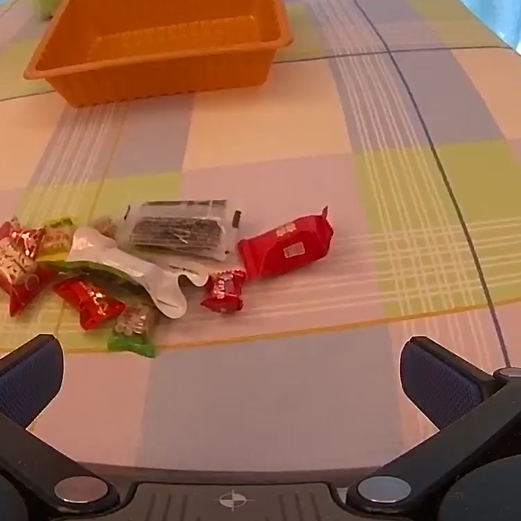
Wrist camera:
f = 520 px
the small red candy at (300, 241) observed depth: 33.2 cm
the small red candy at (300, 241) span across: 3.0 cm
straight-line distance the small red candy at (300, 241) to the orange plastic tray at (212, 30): 38.5 cm
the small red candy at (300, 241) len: 6.3 cm
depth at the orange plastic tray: 61.9 cm
